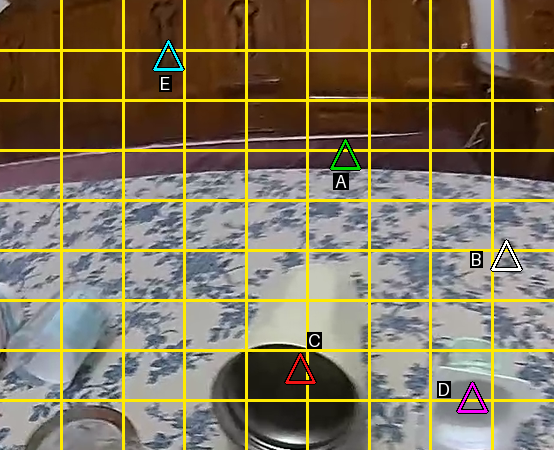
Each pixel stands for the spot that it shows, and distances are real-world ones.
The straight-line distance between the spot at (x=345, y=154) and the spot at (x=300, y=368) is ninety-three centimetres.
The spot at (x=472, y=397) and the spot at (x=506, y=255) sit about twenty-nine centimetres from each other.
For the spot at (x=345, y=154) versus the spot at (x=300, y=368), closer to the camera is the spot at (x=300, y=368).
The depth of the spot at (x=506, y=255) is fifty-five centimetres.
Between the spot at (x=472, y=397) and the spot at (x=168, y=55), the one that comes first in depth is the spot at (x=472, y=397).
